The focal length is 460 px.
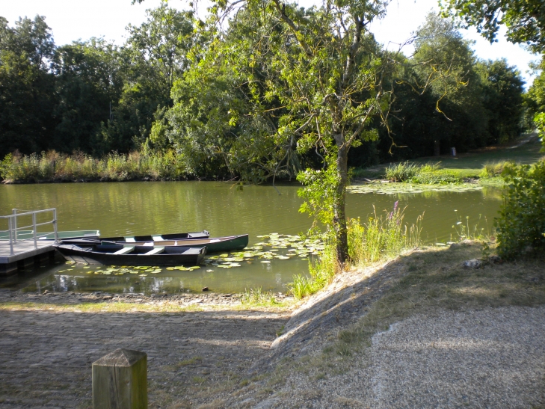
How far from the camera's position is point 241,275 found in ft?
37.6

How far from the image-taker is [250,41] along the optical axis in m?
9.16

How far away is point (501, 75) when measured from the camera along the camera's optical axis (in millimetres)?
47082

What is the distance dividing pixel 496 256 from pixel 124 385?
17.8 ft

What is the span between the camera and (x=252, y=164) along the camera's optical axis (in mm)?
9093

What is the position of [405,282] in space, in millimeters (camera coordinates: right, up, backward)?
(1739, -1016, -6029)

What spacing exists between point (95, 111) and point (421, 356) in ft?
174

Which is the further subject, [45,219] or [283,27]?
[45,219]

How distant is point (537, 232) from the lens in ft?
19.2

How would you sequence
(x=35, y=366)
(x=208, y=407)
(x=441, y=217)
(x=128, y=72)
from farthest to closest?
(x=128, y=72) → (x=441, y=217) → (x=35, y=366) → (x=208, y=407)

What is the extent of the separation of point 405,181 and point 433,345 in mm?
29444

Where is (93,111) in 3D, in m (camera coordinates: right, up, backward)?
(-19.93, 10.38, -51.20)

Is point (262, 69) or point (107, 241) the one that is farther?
point (107, 241)

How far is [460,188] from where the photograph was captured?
27275 millimetres

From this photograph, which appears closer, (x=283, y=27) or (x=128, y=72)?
(x=283, y=27)

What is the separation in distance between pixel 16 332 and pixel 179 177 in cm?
3399

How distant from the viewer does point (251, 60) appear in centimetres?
876

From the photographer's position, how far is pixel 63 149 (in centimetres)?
4898

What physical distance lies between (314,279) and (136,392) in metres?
7.21

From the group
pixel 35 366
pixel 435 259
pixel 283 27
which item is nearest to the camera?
pixel 35 366

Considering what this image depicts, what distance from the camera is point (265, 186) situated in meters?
32.7

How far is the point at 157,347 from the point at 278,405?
277 centimetres

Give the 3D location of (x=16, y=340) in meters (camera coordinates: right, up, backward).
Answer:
(-3.25, -1.73, -5.85)
